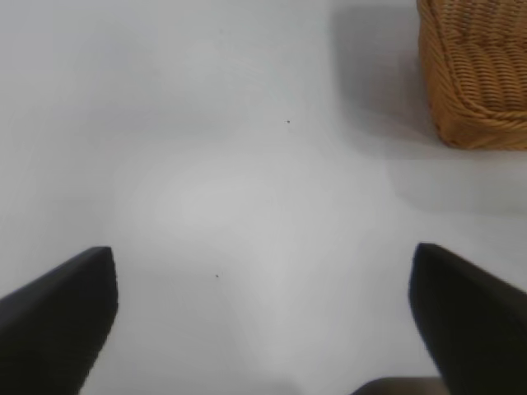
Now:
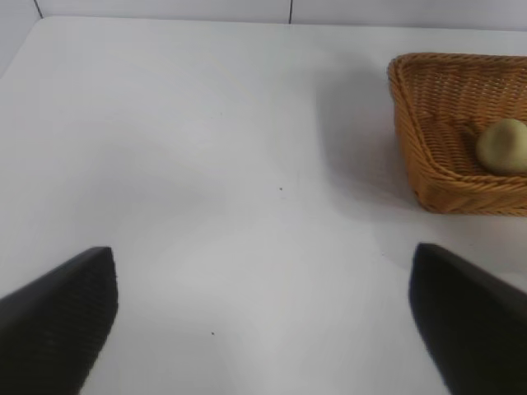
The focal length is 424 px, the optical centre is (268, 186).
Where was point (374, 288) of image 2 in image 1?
[384, 231]
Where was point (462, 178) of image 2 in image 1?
[494, 115]
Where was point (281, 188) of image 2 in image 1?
[287, 119]
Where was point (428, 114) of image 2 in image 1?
[457, 33]
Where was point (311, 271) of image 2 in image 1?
[318, 212]
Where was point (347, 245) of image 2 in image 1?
[357, 184]
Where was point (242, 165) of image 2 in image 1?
[245, 92]
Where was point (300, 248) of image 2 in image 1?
[307, 188]
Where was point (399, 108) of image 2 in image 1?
[427, 27]
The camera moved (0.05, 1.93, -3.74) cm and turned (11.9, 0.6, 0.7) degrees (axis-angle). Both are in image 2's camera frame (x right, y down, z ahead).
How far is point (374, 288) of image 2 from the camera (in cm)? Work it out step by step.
Match in image 1: (384, 231)
Lens distortion: small
With the camera's turn undone = (384, 231) rotated by (-11.9, -0.6, -0.7) degrees = (385, 322)
Parallax in y = 322 - 288 = 34 px
Pixels from centre = 322 - 186 = 136 px
Depth = (focal length * move down - pixels from centre * move ahead) / parallax = (424 * 1.93 - 136 * (-3.74)) / 34 = (818.32 - (-508.64)) / 34 = 1326.96 / 34 = 39.0 cm
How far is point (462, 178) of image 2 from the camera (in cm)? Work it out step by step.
Match in image 1: (494, 115)
Lens distortion: small
With the camera's turn undone = (494, 115) rotated by (-11.9, -0.6, -0.7) degrees = (485, 201)
Parallax in x = 485 - 462 = 23 px
Pixels from centre = 485 - 268 = 217 px
Depth = (focal length * move right - pixels from centre * move ahead) / parallax = (424 * 0.05 - 217 * (-3.74)) / 23 = (21.2 - (-811.58)) / 23 = 832.78 / 23 = 36.2 cm
